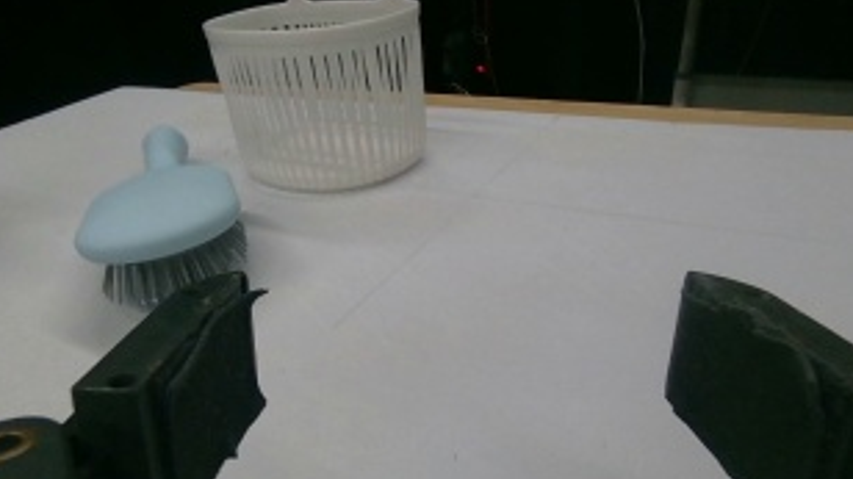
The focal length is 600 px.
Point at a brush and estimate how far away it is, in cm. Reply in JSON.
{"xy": [159, 231], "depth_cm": 23.5}
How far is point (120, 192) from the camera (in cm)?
27.3
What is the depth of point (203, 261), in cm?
27.9
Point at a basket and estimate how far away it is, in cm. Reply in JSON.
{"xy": [319, 59], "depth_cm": 31.2}
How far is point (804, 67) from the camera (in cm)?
140.8
